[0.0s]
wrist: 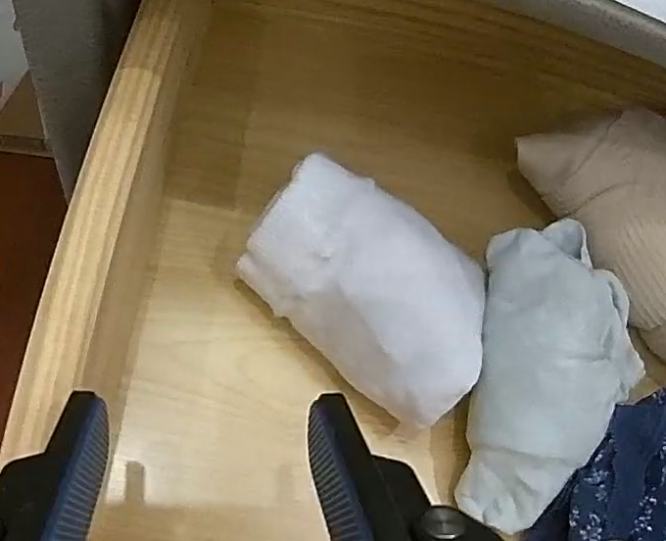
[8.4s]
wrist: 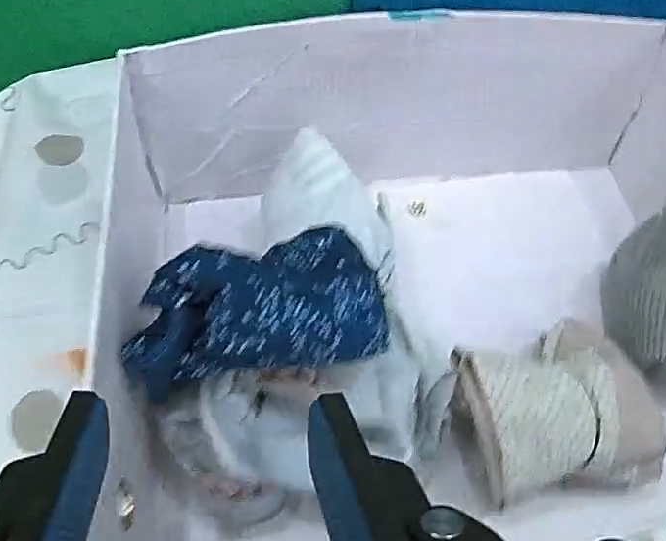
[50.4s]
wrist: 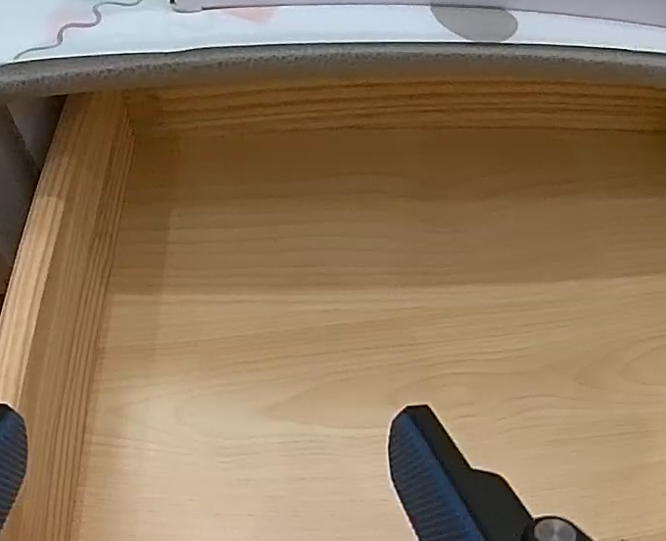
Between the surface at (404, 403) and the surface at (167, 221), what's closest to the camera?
the surface at (404, 403)
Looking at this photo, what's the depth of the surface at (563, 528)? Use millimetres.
79 mm
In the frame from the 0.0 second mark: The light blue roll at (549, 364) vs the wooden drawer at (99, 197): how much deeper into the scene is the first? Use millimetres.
49 mm
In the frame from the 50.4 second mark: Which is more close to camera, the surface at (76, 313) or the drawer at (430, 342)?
the surface at (76, 313)
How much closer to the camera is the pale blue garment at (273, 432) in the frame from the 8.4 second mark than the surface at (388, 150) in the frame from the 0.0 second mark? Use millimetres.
61 mm
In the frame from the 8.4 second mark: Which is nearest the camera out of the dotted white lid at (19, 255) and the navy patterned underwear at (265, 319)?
the navy patterned underwear
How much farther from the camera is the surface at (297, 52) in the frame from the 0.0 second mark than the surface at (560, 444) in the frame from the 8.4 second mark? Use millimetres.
60 mm
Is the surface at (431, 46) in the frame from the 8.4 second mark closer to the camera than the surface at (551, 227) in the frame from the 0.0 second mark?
no
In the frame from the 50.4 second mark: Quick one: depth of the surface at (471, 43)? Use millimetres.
187 mm
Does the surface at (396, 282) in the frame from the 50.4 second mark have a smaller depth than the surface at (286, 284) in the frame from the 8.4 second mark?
no
